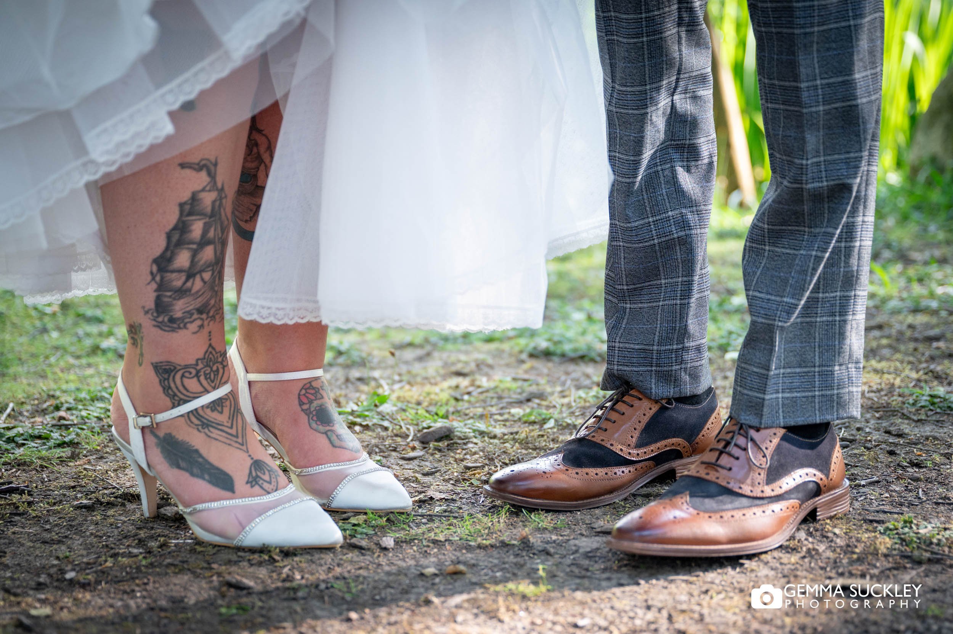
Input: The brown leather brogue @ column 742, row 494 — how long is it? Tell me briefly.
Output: That's around 275 mm.
